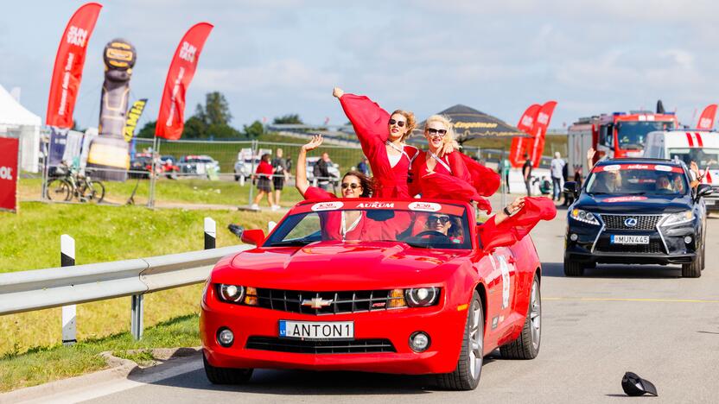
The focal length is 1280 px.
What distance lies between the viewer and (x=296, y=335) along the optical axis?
25.3 ft

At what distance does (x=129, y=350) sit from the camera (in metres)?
9.73

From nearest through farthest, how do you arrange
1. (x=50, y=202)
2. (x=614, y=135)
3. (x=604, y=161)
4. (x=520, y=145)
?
1. (x=604, y=161)
2. (x=50, y=202)
3. (x=614, y=135)
4. (x=520, y=145)

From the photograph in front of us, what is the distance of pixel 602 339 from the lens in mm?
11391

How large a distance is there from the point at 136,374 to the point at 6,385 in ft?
3.88

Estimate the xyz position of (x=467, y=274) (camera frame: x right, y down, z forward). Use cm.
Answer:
(68, 46, 809)

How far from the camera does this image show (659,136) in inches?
1417

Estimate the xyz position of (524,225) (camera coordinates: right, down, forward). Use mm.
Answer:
(1239, 178, 9617)

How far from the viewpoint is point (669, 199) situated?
62.7 feet

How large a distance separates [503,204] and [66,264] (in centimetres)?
2872

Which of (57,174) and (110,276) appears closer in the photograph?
(110,276)

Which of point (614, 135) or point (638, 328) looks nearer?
point (638, 328)

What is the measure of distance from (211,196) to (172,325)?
2585cm

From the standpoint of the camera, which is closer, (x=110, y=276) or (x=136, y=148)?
(x=110, y=276)

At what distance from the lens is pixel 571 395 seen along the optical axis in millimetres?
8117

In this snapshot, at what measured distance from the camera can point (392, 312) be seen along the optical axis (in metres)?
7.73

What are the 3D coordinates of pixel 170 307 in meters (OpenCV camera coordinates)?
(-2.90, 1.62, 19.70)

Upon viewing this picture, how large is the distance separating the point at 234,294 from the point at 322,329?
0.64 m

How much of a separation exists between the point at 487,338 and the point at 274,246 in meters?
1.60

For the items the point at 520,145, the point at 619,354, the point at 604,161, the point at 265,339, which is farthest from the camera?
the point at 520,145

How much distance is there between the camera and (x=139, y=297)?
10961mm

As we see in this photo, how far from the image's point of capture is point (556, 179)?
48.3 meters

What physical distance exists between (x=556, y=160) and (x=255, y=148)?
19.3 metres
